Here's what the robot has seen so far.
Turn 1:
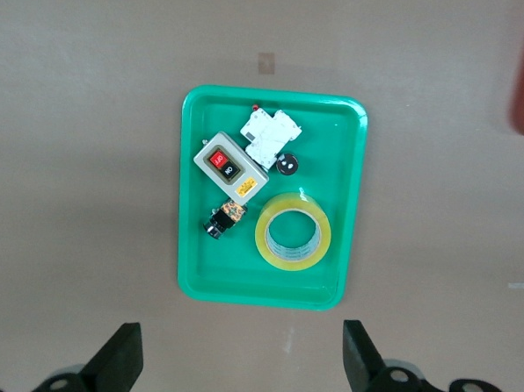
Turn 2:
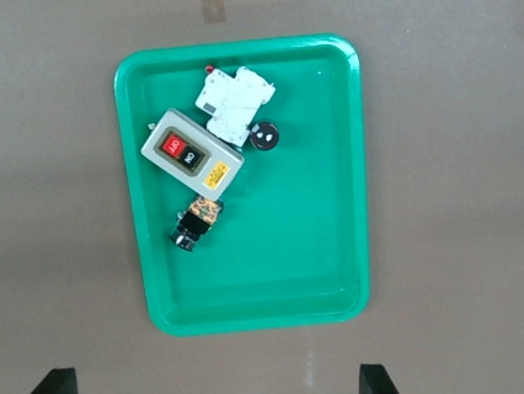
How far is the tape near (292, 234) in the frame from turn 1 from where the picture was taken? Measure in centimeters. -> approx. 54.7 centimeters
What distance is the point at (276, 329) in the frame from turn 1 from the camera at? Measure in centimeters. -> approx. 58.6 centimeters
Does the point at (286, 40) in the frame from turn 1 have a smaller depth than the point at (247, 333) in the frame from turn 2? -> yes
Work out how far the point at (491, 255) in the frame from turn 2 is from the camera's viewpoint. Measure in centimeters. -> approx. 59.5 centimeters
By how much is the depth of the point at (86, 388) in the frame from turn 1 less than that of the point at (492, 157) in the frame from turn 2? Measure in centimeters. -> 46.2 centimeters
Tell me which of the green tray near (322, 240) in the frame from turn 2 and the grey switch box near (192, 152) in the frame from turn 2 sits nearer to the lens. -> the grey switch box
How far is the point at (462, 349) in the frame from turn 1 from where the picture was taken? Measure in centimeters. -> approx. 58.1 centimeters
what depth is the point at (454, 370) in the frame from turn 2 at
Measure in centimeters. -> approx. 63.1 centimeters
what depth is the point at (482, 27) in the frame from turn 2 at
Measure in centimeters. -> approx. 53.1 centimeters
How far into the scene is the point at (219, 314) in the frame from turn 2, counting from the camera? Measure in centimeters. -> approx. 58.6 centimeters
